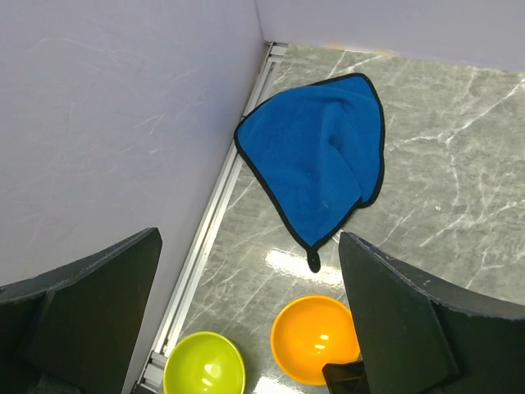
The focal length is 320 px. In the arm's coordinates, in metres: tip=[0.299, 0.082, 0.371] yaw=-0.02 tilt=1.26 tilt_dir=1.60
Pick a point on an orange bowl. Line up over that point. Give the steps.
Orange bowl: pixel (312, 336)
Going straight down, the gripper lands at: (296, 299)
Offset right in the picture ≈ 0.021 m
Offset up in the picture ≈ -0.050 m
Picture right, in the arm's axes = (cos(yaw), sin(yaw)) = (cos(-0.02), sin(-0.02)) = (1.000, -0.020)
Picture up, in the arm's axes = (-sin(yaw), cos(yaw)) = (0.020, 1.000)
Move = offset right × picture right + offset up × picture up = 0.021 × (1.000, -0.020) + (-0.050) × (0.020, 1.000) = (0.020, -0.050) m
New position = tip + move = (0.299, 0.082) + (0.020, -0.050) = (0.319, 0.032) m
Length of the move = √(0.020² + (-0.050)²) = 0.054 m
Lined up before the move (within 0.02 m)? 0.054 ≥ 0.02, so no
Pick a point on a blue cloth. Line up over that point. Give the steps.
Blue cloth: pixel (310, 143)
Going straight down, the gripper lands at: (296, 299)
Offset right in the picture ≈ 0.031 m
Offset up in the picture ≈ 0.256 m
Picture right, in the arm's axes = (cos(yaw), sin(yaw)) = (cos(-0.02), sin(-0.02)) = (1.000, -0.020)
Picture up, in the arm's axes = (-sin(yaw), cos(yaw)) = (0.020, 1.000)
Move = offset right × picture right + offset up × picture up = 0.031 × (1.000, -0.020) + 0.256 × (0.020, 1.000) = (0.036, 0.255) m
New position = tip + move = (0.299, 0.082) + (0.036, 0.255) = (0.335, 0.337) m
Length of the move = √(0.036² + 0.255²) = 0.258 m
Lined up before the move (within 0.02 m)? 0.258 ≥ 0.02, so no
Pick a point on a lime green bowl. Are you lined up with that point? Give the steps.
Lime green bowl: pixel (205, 361)
Going straight down, the gripper lands at: (296, 299)
Offset right in the picture ≈ -0.131 m
Offset up in the picture ≈ -0.087 m
Picture right, in the arm's axes = (cos(yaw), sin(yaw)) = (cos(-0.02), sin(-0.02)) = (1.000, -0.020)
Picture up, in the arm's axes = (-sin(yaw), cos(yaw)) = (0.020, 1.000)
Move = offset right × picture right + offset up × picture up = -0.131 × (1.000, -0.020) + (-0.087) × (0.020, 1.000) = (-0.133, -0.084) m
New position = tip + move = (0.299, 0.082) + (-0.133, -0.084) = (0.166, -0.002) m
Length of the move = √((-0.133)² + (-0.084)²) = 0.157 m
Lined up (within 0.02 m)? 0.157 ≥ 0.02, so no
